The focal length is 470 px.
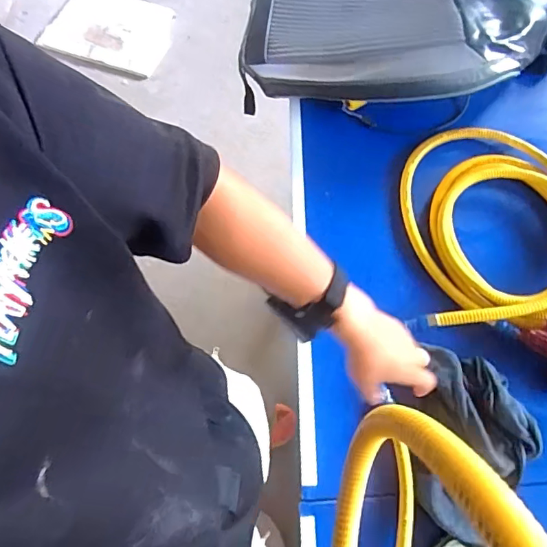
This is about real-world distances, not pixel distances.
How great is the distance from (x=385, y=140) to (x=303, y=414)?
0.50 m

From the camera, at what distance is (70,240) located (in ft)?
0.88

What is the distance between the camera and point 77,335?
11.03 inches

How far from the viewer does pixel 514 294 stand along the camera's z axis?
71.2 centimetres

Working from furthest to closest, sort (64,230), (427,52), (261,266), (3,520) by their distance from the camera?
(427,52), (261,266), (64,230), (3,520)

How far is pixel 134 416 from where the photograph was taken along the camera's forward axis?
0.36 meters

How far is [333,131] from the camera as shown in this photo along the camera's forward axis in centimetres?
86.5

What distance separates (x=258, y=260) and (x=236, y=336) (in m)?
1.02

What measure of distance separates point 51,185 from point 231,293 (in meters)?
1.21

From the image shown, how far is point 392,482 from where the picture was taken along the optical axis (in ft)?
2.16

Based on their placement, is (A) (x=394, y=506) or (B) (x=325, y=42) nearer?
(A) (x=394, y=506)

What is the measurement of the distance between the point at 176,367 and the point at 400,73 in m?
0.66

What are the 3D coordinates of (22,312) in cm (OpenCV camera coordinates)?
(-11.8, 1.6, 24.1)

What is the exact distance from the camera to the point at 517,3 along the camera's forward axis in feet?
2.86

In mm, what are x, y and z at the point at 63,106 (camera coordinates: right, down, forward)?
(-124, -102, 283)

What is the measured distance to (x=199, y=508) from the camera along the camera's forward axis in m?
0.35

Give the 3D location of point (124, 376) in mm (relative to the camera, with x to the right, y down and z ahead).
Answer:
(-101, 69, 348)

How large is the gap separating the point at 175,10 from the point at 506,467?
218.3 centimetres

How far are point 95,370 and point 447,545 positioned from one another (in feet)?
1.84

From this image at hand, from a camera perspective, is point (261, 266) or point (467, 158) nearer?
point (261, 266)

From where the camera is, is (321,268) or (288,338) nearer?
(321,268)

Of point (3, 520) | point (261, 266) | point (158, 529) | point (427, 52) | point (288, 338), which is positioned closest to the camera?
point (3, 520)

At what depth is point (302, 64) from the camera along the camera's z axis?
885 mm
